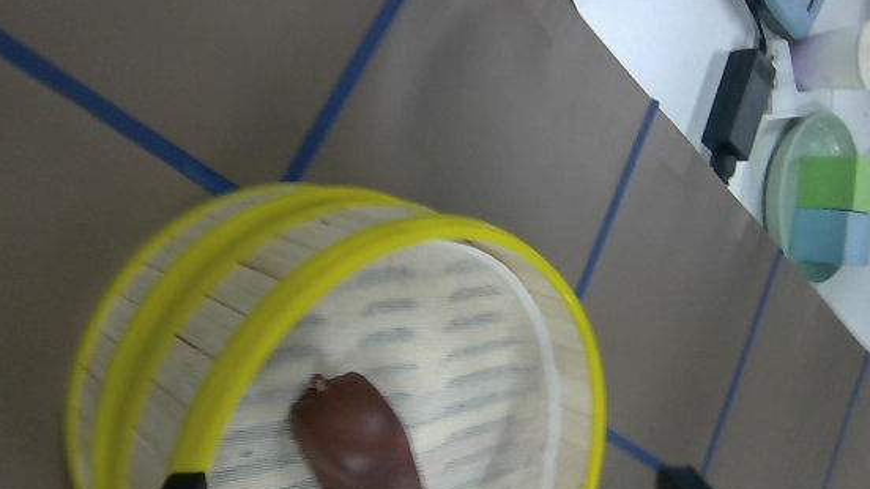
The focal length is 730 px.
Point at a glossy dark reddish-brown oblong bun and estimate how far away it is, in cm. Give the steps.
Pixel: (350, 434)
Endpoints: (313, 473), (403, 427)
Size in pixels = sqrt((403 - 313)**2 + (473 - 427)**2) = 101 px
Real size ~ 4.0 cm
Depth = focal length * real size / size in pixels = 730 * 4.0 / 101 = 28.9 cm
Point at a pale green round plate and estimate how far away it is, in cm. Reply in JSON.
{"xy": [818, 134], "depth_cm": 81.6}
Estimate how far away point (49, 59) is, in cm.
32.0
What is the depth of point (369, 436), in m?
0.282
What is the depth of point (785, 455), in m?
0.717
